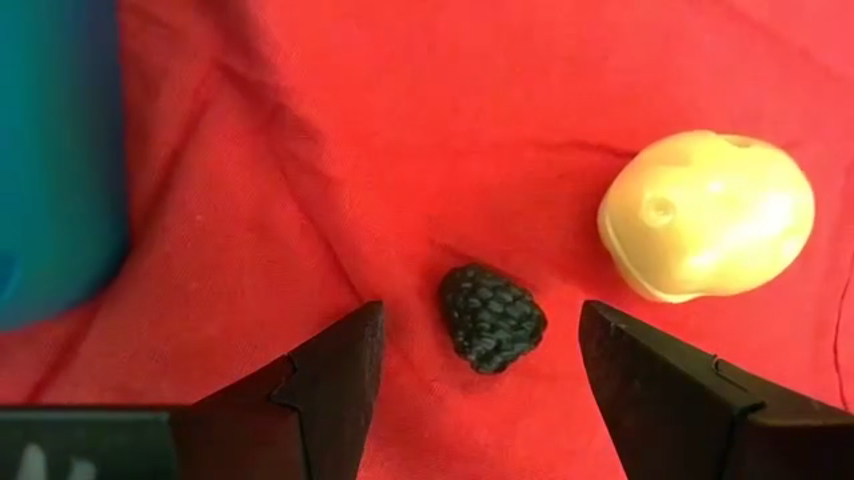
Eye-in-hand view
If this photo were printed mirror-reversed across a two-page spread, which page would the potato be on, right or left?
left

Which of the dark blackberry or the potato would be the wrong answer to 'which is smaller in real life?'
the potato

To protect a centred gripper from the potato, on which side should a bumper pad go, right or left?
right

Held up at the same distance, which would hide a smaller area of the wall behind it, the dark blackberry or the potato?
the dark blackberry

